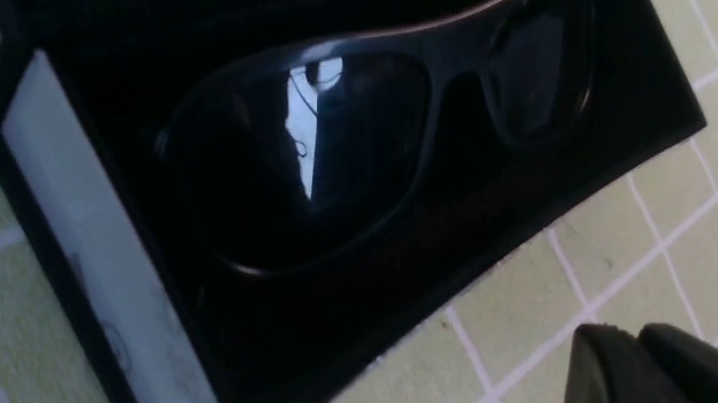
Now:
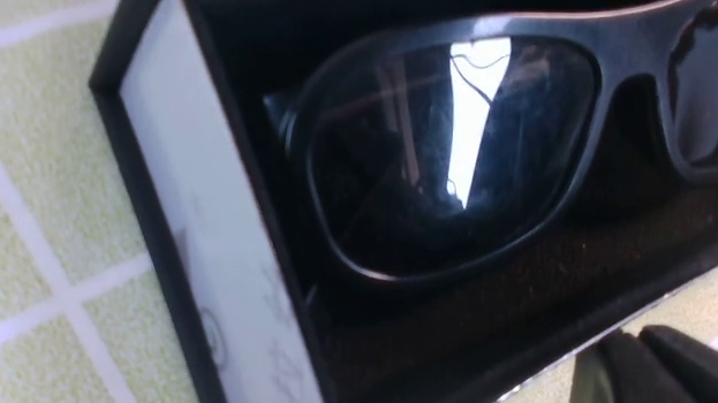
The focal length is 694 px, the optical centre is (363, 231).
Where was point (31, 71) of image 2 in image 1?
out of view
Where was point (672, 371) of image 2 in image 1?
on the gripper
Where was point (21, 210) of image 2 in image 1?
out of view
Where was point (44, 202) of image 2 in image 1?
out of view
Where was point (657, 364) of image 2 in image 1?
on the gripper
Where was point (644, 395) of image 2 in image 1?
on the gripper
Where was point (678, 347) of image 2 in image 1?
on the gripper
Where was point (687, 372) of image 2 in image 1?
on the gripper
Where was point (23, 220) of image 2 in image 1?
out of view
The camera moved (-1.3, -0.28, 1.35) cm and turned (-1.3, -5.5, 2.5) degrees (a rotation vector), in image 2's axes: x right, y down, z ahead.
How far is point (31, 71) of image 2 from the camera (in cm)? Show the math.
In image 1: out of view, so can't triangulate
Depth by eye ≈ 11.1 cm
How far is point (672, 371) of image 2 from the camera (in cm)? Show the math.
In image 1: it moves with the camera, so can't triangulate
Depth by eye ≈ 9.5 cm
